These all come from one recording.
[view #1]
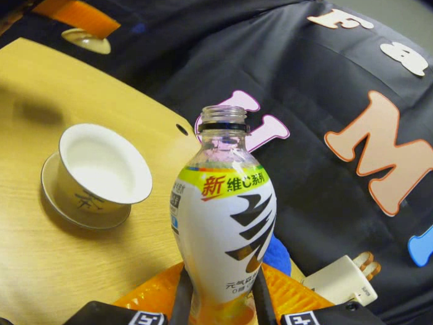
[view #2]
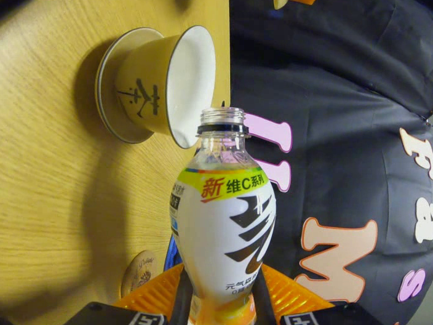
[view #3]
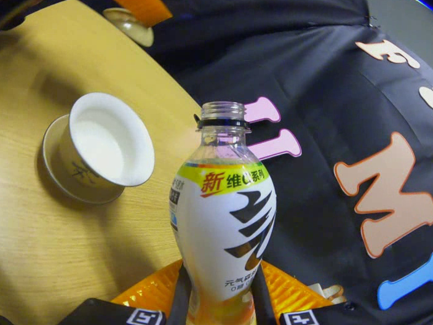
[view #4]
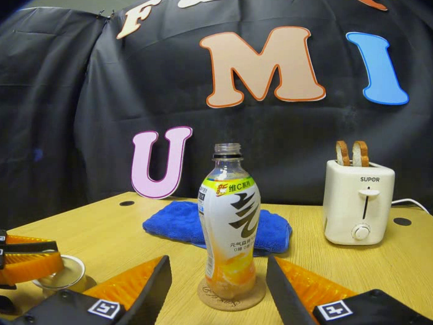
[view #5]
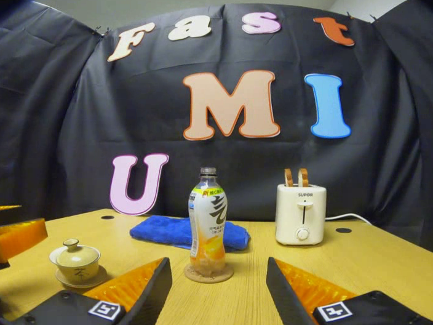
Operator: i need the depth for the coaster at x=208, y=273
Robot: 285 millimeters
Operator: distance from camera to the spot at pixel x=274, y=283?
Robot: 110 millimeters
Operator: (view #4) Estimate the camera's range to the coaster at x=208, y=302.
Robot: 185 millimeters
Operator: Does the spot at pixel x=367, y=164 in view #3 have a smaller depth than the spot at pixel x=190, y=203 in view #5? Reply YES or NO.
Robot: NO
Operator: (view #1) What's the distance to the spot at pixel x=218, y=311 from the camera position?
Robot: 96 millimeters
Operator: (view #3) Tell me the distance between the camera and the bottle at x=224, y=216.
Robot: 83 millimeters
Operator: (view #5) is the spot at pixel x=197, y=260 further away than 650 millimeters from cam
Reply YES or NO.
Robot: NO
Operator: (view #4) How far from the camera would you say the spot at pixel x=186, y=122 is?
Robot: 681 millimeters
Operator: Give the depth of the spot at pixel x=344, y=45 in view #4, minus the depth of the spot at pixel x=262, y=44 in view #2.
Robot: -274 millimeters
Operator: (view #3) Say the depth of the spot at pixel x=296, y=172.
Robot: 621 millimeters
